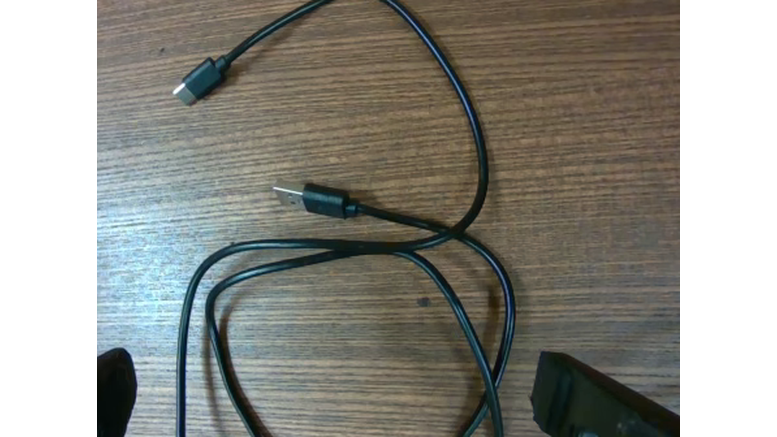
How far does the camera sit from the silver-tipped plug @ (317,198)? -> 0.159 m
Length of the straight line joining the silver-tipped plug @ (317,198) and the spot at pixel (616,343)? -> 0.118 m
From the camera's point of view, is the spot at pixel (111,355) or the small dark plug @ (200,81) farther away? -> The small dark plug @ (200,81)
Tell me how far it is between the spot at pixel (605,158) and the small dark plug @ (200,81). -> 0.162 m
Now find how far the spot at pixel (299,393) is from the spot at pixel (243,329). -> 0.034 m
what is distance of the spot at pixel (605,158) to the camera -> 0.161 m
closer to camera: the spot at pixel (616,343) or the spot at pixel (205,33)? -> The spot at pixel (616,343)
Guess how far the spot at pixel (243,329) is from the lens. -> 0.167 m
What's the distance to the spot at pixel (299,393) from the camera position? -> 0.163 m
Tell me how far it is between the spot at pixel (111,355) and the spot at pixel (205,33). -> 0.152 m
